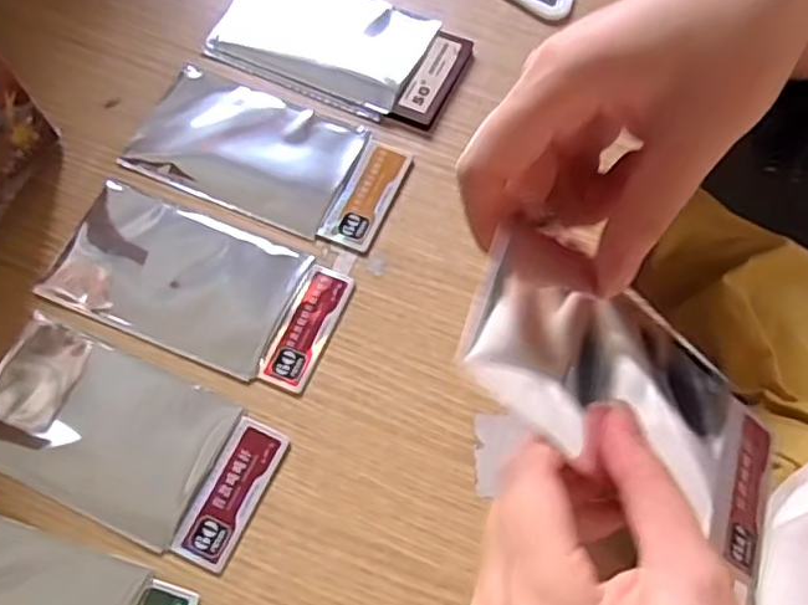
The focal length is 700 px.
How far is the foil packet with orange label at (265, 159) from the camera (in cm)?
38.5
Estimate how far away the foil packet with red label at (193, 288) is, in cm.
35.7
